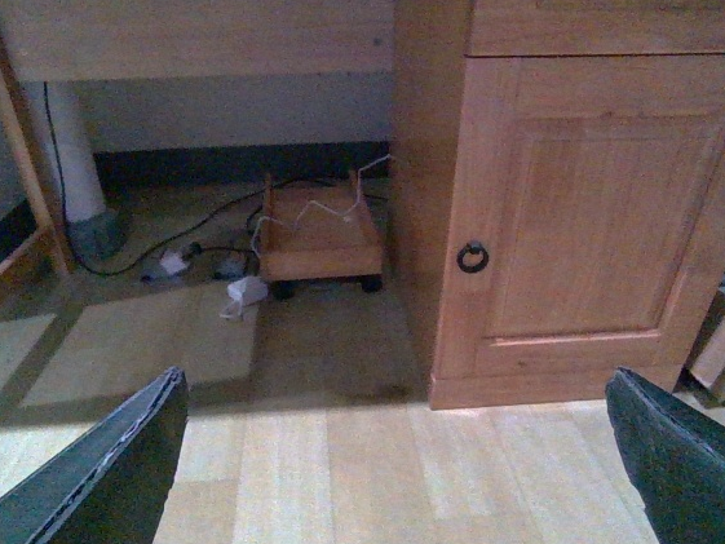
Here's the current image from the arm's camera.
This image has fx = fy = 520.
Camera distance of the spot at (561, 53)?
573 mm.
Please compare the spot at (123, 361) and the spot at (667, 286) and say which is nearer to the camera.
The spot at (667, 286).
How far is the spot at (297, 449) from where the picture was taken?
764 mm.
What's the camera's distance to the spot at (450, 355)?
791 mm.
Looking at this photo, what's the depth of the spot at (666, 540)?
85 mm.
